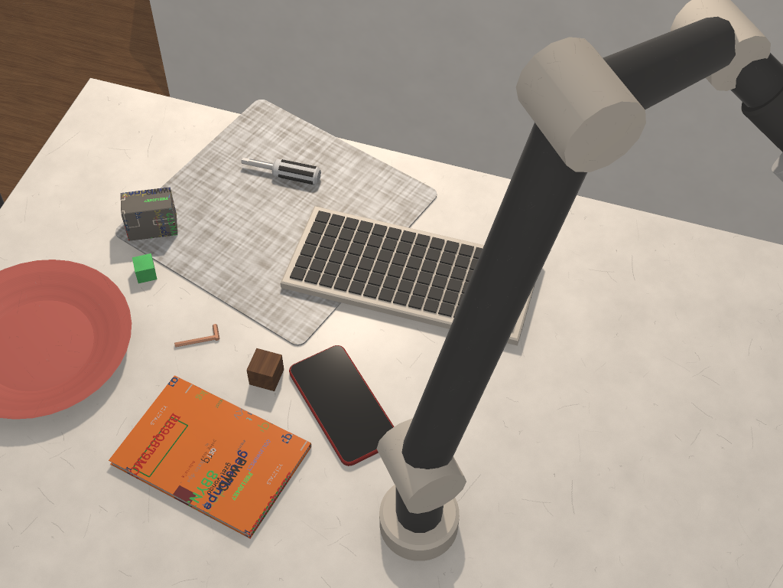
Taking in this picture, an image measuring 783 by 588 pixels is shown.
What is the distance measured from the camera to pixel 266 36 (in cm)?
181.1

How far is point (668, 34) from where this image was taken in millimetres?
993

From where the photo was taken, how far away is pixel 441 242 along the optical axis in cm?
148.2

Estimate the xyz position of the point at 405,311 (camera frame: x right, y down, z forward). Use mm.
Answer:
(17, 22, 1423)

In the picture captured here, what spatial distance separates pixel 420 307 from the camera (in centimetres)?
142.3

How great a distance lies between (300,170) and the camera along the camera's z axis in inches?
60.84

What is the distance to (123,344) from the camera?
4.557 ft

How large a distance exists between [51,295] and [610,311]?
0.69 meters

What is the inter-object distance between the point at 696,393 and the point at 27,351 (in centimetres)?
79.2

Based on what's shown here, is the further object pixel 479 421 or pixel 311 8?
pixel 311 8

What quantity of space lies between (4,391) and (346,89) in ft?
2.46

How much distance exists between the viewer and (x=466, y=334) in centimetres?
98.8

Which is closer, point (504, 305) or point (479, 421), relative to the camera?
point (504, 305)

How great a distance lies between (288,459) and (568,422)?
323 millimetres

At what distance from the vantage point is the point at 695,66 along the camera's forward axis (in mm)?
977

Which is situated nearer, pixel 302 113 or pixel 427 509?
pixel 427 509

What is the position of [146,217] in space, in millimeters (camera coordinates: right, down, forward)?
(-308, -95, 1475)
